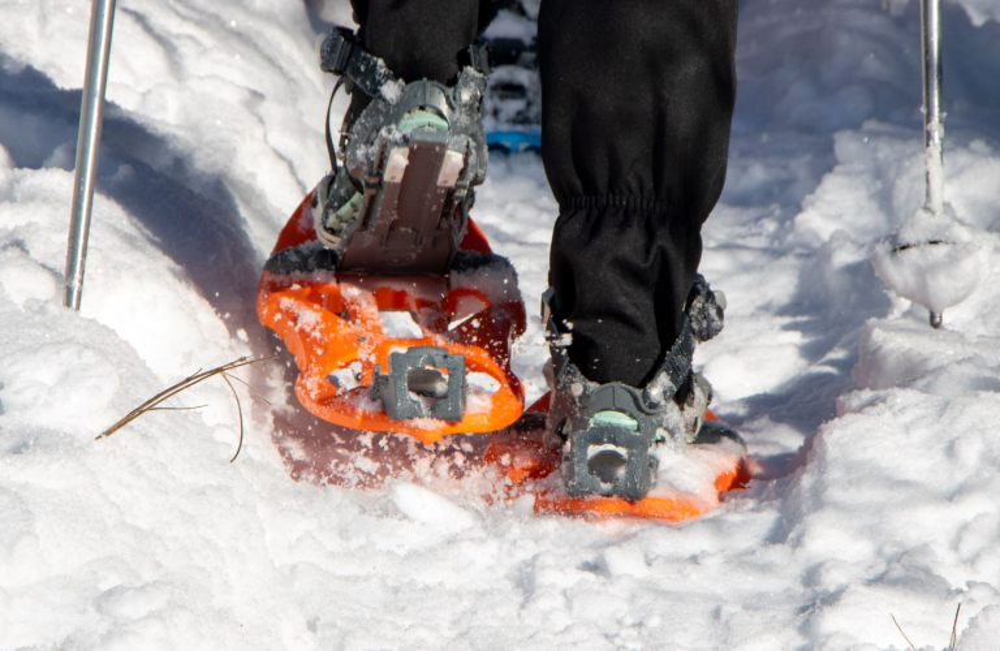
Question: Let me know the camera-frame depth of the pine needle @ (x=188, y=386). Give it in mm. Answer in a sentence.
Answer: The distance between the lens and the pine needle @ (x=188, y=386) is 977mm.

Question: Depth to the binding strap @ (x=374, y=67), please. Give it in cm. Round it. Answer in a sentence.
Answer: In this image, the depth of the binding strap @ (x=374, y=67) is roughly 109cm.

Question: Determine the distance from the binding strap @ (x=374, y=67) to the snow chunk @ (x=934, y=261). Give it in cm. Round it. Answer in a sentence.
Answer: The binding strap @ (x=374, y=67) and the snow chunk @ (x=934, y=261) sit about 52cm from each other.

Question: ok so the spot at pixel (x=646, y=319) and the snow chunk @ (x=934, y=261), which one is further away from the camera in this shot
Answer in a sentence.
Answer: Of the spot at pixel (x=646, y=319) and the snow chunk @ (x=934, y=261), the one farther from the camera is the snow chunk @ (x=934, y=261).

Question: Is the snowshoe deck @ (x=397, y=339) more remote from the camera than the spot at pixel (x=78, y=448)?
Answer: Yes.

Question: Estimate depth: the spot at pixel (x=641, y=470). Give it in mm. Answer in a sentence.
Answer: The camera is separated from the spot at pixel (x=641, y=470) by 1054mm.

